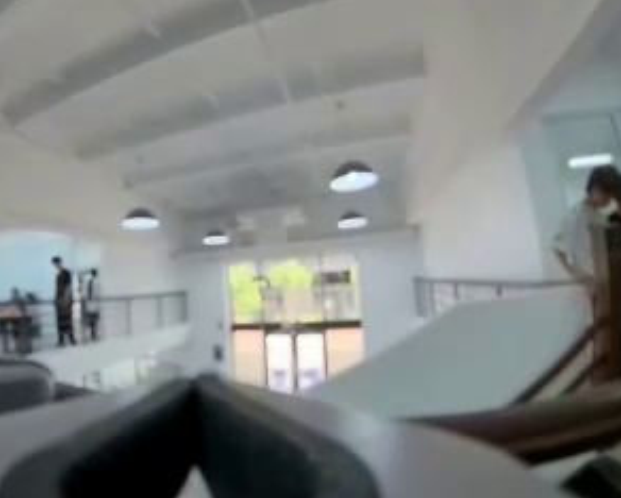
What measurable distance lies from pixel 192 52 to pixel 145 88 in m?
0.918

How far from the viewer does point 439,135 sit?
4.318 m

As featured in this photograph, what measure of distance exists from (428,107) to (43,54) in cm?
495.3

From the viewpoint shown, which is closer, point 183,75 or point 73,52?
point 73,52

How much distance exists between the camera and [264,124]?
15.498 ft

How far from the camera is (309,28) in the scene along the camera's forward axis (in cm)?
307.8

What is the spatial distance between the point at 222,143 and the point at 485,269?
4244mm

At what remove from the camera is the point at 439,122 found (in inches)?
164.97

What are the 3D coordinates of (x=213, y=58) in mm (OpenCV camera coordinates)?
(-995, -2225, 3232)

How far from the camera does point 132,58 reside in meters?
2.787

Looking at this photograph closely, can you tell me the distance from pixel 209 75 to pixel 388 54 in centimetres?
226.2

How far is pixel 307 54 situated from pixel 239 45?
829 millimetres

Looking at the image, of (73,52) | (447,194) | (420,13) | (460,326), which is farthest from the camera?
(447,194)

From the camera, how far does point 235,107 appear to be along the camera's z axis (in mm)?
4226

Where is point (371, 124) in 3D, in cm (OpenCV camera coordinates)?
(108.2, -203.2, 533.8)

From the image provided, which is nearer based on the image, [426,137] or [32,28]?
[32,28]

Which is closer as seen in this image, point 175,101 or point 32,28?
point 32,28

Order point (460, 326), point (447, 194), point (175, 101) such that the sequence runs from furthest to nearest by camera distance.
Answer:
point (447, 194)
point (175, 101)
point (460, 326)

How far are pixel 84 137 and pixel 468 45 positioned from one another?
531.1 cm

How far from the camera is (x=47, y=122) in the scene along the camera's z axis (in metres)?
3.382

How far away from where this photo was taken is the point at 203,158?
216.42 inches

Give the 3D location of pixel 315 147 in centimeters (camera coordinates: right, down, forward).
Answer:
(14.1, -170.5, 544.0)

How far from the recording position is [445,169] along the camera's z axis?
4455mm
